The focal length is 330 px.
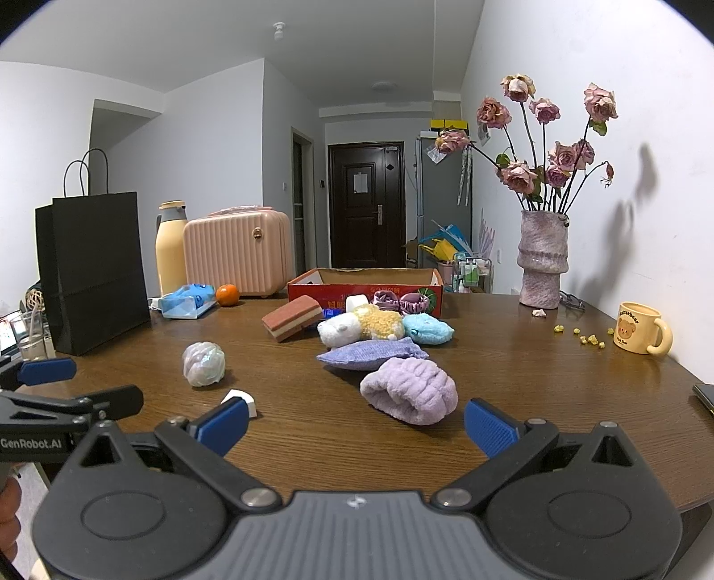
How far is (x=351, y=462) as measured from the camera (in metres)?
0.283

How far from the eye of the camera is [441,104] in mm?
3311

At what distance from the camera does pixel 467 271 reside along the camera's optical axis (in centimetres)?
218.6

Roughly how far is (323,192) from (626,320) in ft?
15.827

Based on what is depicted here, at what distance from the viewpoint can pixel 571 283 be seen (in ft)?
3.064

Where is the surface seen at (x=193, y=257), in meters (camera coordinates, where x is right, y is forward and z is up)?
(-0.480, 0.872, 0.189)

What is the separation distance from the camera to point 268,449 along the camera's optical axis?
0.979ft

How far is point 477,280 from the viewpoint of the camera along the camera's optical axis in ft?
7.206

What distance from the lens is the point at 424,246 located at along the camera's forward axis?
9.969 feet

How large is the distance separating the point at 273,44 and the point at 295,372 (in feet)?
10.755

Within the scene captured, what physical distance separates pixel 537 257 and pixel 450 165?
8.921 ft

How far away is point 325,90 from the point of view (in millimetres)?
3580

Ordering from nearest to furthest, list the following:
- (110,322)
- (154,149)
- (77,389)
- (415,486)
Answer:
(415,486) → (77,389) → (110,322) → (154,149)

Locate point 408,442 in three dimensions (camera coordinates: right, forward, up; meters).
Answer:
(0.049, 0.308, -0.118)

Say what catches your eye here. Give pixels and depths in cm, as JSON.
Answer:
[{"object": "lilac rolled towel", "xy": [411, 391], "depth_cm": 30.9}, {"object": "pearly crumpled ball", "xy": [203, 364], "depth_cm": 40.5}]

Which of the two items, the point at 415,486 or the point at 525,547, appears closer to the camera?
the point at 525,547

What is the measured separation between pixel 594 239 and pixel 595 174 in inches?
7.57

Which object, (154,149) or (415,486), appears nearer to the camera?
(415,486)
